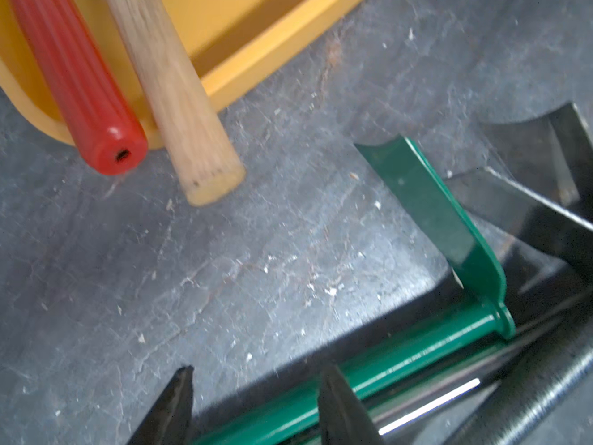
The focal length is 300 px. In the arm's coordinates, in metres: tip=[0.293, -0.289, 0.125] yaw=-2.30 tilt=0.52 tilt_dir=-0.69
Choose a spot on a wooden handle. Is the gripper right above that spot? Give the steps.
Wooden handle: at (210, 169)
Spot straight below the gripper: (257, 305)
Offset right in the picture ≈ -0.016 m
Offset up in the picture ≈ 0.069 m
Picture right, in the arm's axes = (cos(yaw), sin(yaw)) = (cos(-2.30), sin(-2.30)) = (-0.666, -0.746)
Picture up, in the arm's axes = (-sin(yaw), cos(yaw)) = (0.746, -0.666)
Move = offset right × picture right + offset up × picture up = -0.016 × (-0.666, -0.746) + 0.069 × (0.746, -0.666) = (0.062, -0.034) m
New position = tip + move = (0.293, -0.289) + (0.062, -0.034) = (0.355, -0.323) m
Length of the move = √(0.062² + (-0.034)²) = 0.071 m
Lined up (within 0.02 m)? 0.071 ≥ 0.02, so no
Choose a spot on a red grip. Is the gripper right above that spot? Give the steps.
Red grip: at (105, 128)
Spot straight below the gripper: (257, 305)
Offset right in the picture ≈ -0.057 m
Offset up in the picture ≈ 0.085 m
Picture right, in the arm's axes = (cos(yaw), sin(yaw)) = (cos(-2.30), sin(-2.30)) = (-0.666, -0.746)
Picture up, in the arm's axes = (-sin(yaw), cos(yaw)) = (0.746, -0.666)
Move = offset right × picture right + offset up × picture up = -0.057 × (-0.666, -0.746) + 0.085 × (0.746, -0.666) = (0.101, -0.014) m
New position = tip + move = (0.293, -0.289) + (0.101, -0.014) = (0.394, -0.303) m
Length of the move = √(0.101² + (-0.014)²) = 0.102 m
Lined up (within 0.02 m)? 0.102 ≥ 0.02, so no
